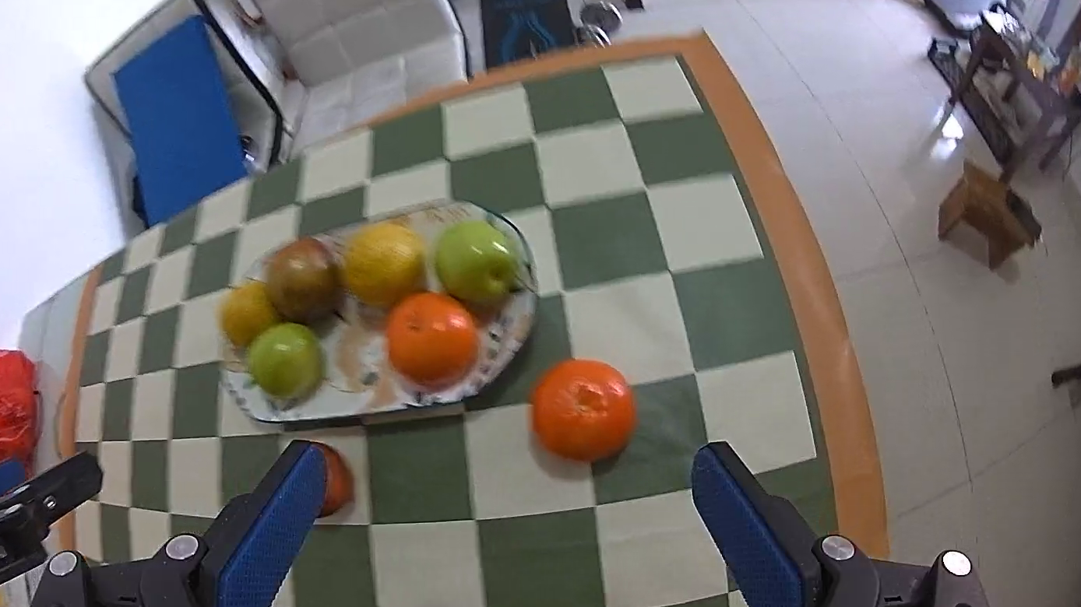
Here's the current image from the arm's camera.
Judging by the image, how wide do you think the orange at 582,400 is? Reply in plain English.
Something like 6.1 centimetres.
